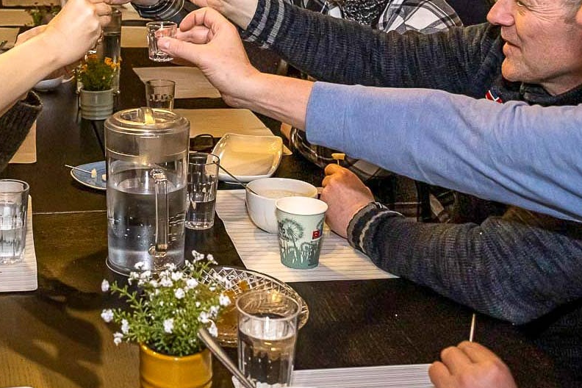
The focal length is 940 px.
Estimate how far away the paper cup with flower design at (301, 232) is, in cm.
154.3
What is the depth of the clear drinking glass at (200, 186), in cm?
172.7
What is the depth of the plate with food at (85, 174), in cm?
202.7
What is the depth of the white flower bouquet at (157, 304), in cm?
109.7
